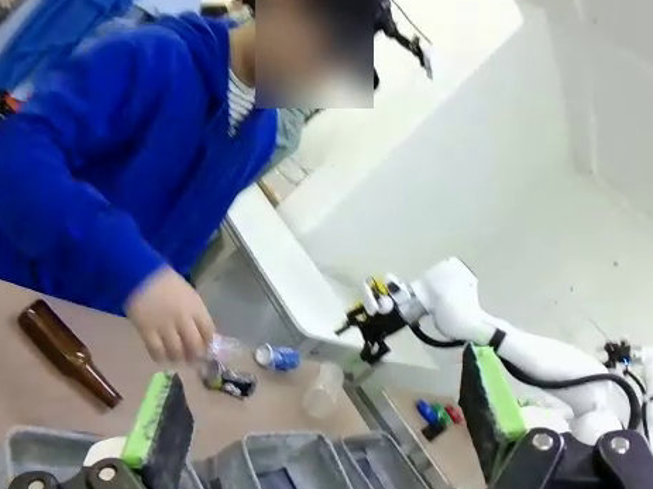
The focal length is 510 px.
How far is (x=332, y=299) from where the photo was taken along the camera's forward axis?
2090mm

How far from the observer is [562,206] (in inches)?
134.55

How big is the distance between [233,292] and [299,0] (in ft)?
6.693

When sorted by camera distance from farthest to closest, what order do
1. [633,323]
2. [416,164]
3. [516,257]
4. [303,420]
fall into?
[516,257] > [633,323] > [416,164] > [303,420]

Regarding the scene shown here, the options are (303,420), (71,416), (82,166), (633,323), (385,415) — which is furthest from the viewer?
(633,323)

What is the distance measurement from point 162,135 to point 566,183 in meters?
3.351

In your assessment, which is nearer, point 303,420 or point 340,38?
point 340,38

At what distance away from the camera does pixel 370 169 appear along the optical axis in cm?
233.9

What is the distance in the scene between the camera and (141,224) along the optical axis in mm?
820

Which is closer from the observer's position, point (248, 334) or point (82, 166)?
point (82, 166)

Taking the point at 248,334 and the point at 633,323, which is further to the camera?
the point at 633,323

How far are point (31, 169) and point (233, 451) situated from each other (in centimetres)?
47.3

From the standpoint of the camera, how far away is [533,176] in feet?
10.706

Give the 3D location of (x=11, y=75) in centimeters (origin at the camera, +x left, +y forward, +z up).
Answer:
(78.5, 106.4, 42.5)

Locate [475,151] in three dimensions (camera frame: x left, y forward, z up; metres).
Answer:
(-0.811, 2.658, 0.499)

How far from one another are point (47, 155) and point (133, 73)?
183 millimetres

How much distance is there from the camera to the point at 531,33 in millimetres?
2166

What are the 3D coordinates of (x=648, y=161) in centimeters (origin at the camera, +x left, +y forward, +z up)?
(-182.8, 247.8, 45.8)

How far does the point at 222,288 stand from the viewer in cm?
264.5

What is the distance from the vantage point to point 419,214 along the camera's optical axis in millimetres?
2846

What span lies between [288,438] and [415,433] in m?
1.459

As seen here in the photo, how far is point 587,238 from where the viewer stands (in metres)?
3.266

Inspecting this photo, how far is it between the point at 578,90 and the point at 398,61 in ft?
3.472
